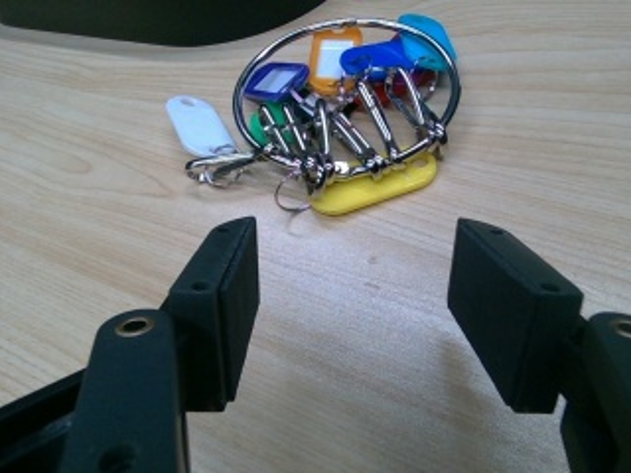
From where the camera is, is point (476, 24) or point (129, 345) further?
point (476, 24)

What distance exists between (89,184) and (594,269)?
7.46 inches

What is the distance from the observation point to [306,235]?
14.6 cm

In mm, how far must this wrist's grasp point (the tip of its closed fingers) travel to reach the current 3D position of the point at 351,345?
26

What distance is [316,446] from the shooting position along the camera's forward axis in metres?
0.11

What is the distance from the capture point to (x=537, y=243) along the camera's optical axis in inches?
5.10

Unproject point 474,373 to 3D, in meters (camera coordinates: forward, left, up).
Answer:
(0.111, -0.041, -0.036)

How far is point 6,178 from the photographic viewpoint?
7.73 inches

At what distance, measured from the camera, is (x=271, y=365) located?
0.12 metres

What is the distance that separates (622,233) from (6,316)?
0.20 m

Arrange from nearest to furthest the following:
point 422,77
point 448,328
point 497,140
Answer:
point 448,328
point 497,140
point 422,77

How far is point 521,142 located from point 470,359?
86 millimetres

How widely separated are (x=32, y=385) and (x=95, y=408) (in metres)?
0.10

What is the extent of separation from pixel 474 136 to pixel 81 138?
177 millimetres

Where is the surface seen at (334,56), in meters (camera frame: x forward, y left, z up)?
(0.181, -0.008, 0.076)

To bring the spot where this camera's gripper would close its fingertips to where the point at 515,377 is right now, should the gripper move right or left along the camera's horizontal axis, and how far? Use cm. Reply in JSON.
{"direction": "right", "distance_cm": 2.5}

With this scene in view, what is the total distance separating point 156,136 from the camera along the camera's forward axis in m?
0.20

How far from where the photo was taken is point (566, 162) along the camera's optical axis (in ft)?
0.48

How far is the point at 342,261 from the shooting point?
0.14 meters

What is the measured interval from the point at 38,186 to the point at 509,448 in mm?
203

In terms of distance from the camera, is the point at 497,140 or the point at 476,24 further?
the point at 476,24

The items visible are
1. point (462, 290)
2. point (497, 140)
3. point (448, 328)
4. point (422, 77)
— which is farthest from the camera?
point (422, 77)

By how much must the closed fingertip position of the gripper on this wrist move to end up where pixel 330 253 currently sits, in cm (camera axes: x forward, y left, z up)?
(2.8, 0.5, 0.1)

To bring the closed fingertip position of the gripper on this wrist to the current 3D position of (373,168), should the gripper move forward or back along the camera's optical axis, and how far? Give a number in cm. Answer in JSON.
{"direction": "forward", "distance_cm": 3.2}

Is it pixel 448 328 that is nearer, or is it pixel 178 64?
pixel 448 328

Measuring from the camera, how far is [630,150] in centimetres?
14.4

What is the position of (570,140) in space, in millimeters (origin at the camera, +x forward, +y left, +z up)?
(151, -91, 34)
